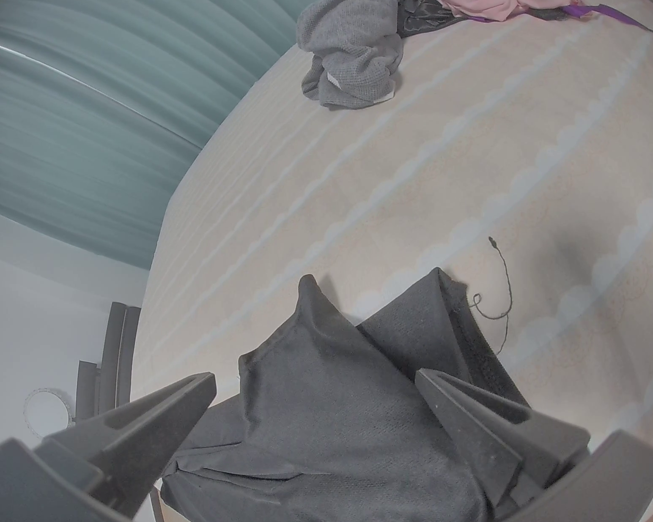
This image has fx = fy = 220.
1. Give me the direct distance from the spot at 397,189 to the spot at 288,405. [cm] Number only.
20.3
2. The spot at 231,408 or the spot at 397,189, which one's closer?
spot at 397,189
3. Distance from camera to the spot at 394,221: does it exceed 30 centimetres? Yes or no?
no
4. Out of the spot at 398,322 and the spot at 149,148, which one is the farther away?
spot at 149,148
